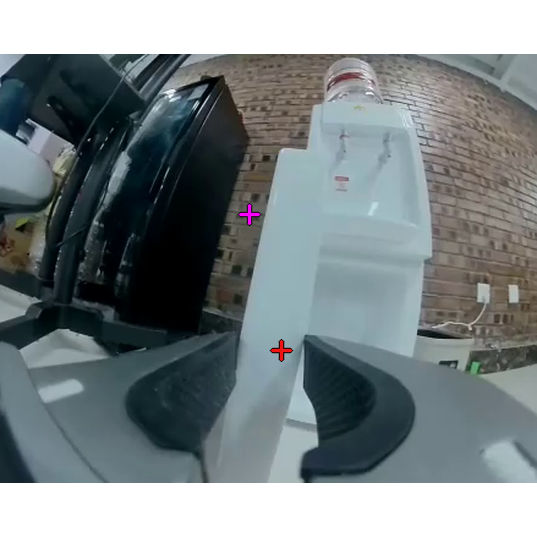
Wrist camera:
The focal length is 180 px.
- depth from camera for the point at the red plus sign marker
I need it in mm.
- Estimated at 103 mm.
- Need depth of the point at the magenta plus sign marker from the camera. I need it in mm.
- The depth is 828 mm.
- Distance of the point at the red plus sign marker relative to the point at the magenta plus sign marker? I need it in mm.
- 789 mm
